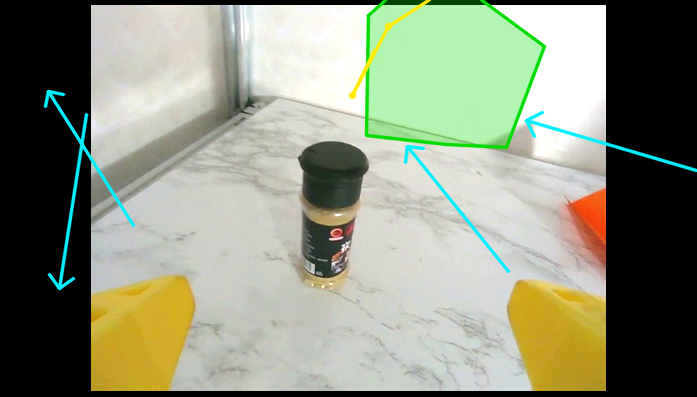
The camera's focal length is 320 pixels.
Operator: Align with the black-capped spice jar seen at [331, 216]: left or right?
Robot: left
